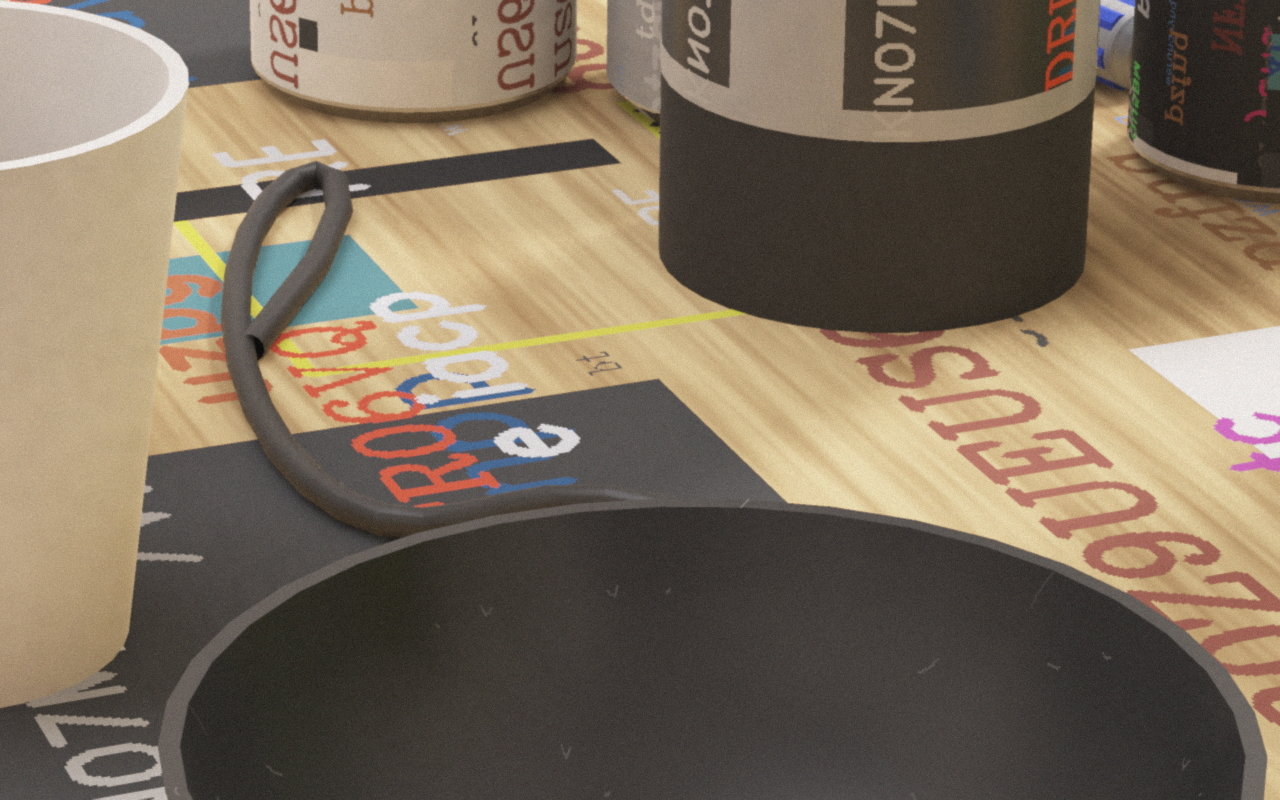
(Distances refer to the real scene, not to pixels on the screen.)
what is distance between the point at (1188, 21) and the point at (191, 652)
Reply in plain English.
Straight-line distance, the point at (1188, 21) to the point at (191, 652): 29.5 cm.
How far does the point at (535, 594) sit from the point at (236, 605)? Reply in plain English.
The vector from the point at (236, 605) to the point at (535, 594) has a length of 10.1 cm.
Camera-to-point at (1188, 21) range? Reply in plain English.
The camera is separated from the point at (1188, 21) by 92.3 cm.
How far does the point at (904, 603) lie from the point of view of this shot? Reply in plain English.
Measured from the camera, the point at (904, 603) is 66.3 cm away.
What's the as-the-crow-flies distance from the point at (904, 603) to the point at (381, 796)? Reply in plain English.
The distance from the point at (904, 603) to the point at (381, 796) is 8.5 cm.
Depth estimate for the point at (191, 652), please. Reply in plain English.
The image puts the point at (191, 652) at a depth of 73.4 cm.
